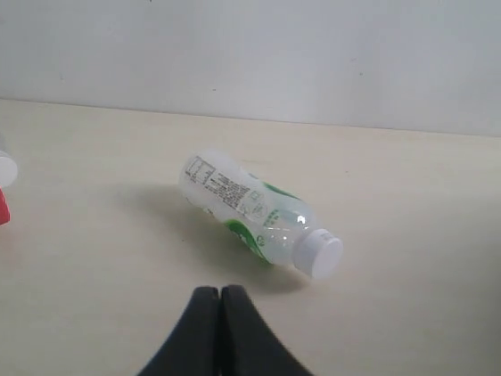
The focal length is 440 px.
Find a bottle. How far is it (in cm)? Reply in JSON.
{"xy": [272, 220], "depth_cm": 35.6}
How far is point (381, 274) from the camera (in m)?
0.410
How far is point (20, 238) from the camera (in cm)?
43.8
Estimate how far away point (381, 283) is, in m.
0.400
